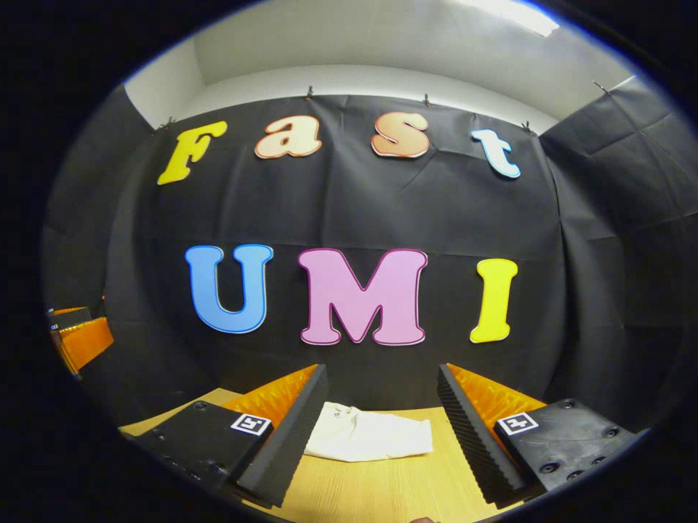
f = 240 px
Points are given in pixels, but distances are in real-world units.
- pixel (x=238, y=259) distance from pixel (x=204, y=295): 0.18 meters
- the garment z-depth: 0.44 meters
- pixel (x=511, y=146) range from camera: 0.71 meters
